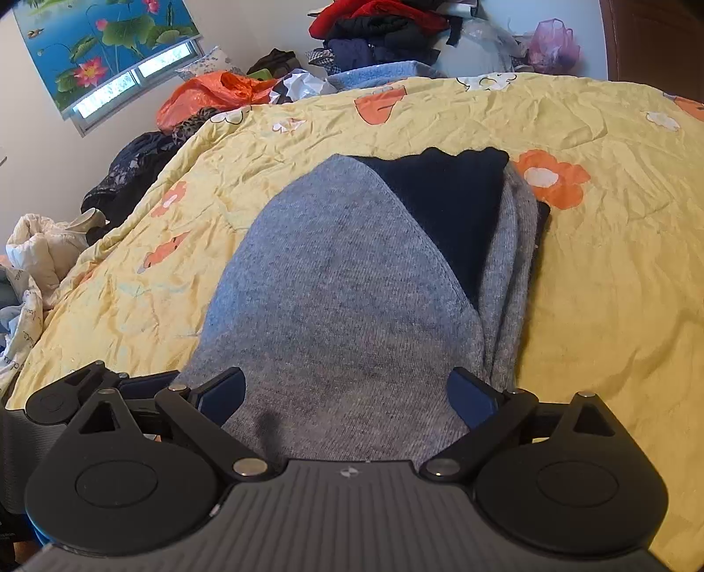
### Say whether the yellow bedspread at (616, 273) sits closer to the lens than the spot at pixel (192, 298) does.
Yes.

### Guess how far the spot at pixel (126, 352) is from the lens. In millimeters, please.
270 mm.

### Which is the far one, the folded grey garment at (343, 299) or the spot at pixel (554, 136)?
The spot at pixel (554, 136).

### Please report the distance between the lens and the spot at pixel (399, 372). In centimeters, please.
15 cm.

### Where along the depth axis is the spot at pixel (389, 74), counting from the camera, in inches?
27 in.

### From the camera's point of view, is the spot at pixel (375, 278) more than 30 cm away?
No.

